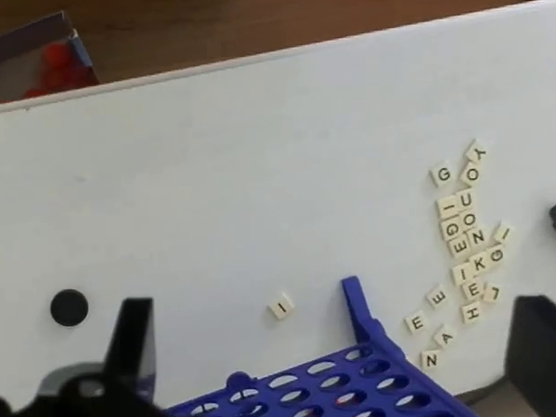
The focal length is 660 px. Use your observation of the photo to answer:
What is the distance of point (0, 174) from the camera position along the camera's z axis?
0.521 m

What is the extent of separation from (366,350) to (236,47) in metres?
0.764

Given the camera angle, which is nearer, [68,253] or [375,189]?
[68,253]

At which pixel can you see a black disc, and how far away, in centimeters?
(69,309), 55.2 centimeters

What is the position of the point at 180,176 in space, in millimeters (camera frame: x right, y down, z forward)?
(-85, -27, 566)

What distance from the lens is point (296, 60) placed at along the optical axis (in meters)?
0.581

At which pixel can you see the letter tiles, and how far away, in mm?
(460, 248), 656 mm

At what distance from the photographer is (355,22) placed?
49.71 inches

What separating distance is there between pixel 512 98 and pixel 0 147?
460mm

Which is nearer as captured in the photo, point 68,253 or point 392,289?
point 68,253

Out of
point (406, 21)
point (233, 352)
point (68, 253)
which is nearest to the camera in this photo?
point (68, 253)

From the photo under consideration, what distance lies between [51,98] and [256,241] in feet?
0.702

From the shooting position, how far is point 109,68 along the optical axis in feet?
3.750

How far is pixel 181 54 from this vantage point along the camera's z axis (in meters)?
1.178

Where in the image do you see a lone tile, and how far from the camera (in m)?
(280,307), 0.611 m

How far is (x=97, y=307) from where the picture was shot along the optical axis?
56.1 centimetres

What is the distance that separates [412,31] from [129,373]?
0.540 metres

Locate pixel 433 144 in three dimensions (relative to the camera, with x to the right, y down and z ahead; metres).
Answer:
(0.141, -0.058, 0.630)

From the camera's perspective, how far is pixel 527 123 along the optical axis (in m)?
0.655

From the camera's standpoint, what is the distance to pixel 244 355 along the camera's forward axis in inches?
23.93
